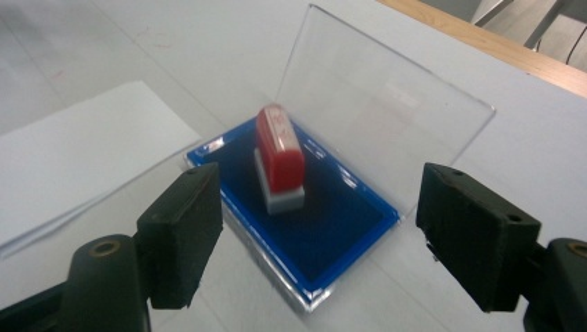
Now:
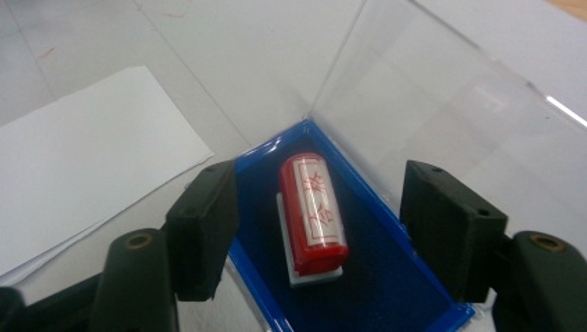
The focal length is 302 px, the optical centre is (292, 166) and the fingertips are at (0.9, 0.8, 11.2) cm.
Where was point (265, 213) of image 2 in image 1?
[246, 165]
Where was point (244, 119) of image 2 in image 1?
[223, 114]
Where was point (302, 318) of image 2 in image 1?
[281, 239]
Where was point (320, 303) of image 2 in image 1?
[292, 226]
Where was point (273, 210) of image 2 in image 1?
[252, 163]
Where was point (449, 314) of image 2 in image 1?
[381, 221]
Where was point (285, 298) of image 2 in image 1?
[266, 224]
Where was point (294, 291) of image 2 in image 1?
[273, 220]
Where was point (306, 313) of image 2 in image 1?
[283, 233]
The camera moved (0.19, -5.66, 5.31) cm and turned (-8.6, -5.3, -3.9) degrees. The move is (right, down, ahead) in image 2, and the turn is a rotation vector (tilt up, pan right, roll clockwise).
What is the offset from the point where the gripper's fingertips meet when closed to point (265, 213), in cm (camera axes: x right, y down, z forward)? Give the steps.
In image 1: (246, 165)
Lens distortion: small
With the camera's turn undone = (246, 165) rotated by (8.6, 5.3, 3.9) degrees = (276, 117)
Parallax in y = 117 - 213 = -96 px
Pixels from centre = 117 - 166 = -49 px
Depth = (focal length * move down - pixels from centre * move ahead) / parallax = (302 * (-5.66) - (-49) * 5.31) / (-96) = (-1709.32 - (-260.19)) / (-96) = -1449.13 / (-96) = 15.1 cm
Right of the camera = (x - centre x) * depth / focal length = (265 - 292) * 15.1 / 302 = -1.3 cm
Down from the camera = (y - centre y) * depth / focal length = (213 - 166) * 15.1 / 302 = 2.3 cm
From the fingertips = (right, down, depth) - fingertips = (-1.3, 2.3, 15.1) - (0.9, 0.8, 11.2) = (-2.2, 1.5, 3.9) cm
Would closing now pinch that exact spot? no
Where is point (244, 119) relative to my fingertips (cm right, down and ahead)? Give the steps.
In image 1: (223, 114)
Lens distortion: small
With the camera's turn undone = (223, 114) rotated by (8.6, 5.3, 3.9) degrees = (255, 63)
Parallax in y = 63 - 119 = -56 px
Pixels from centre = 63 - 166 = -103 px
Depth = (focal length * move down - pixels from centre * move ahead) / parallax = (302 * (-5.66) - (-103) * 5.31) / (-56) = (-1709.32 - (-546.93)) / (-56) = -1162.39 / (-56) = 20.8 cm
Right of the camera = (x - centre x) * depth / focal length = (244 - 292) * 20.8 / 302 = -3.3 cm
Down from the camera = (y - centre y) * depth / focal length = (119 - 166) * 20.8 / 302 = -3.2 cm
From the fingertips = (right, down, depth) - fingertips = (-3.3, -3.2, 20.8) - (0.9, 0.8, 11.2) = (-4.2, -4.0, 9.6) cm
Would closing now pinch that exact spot? no
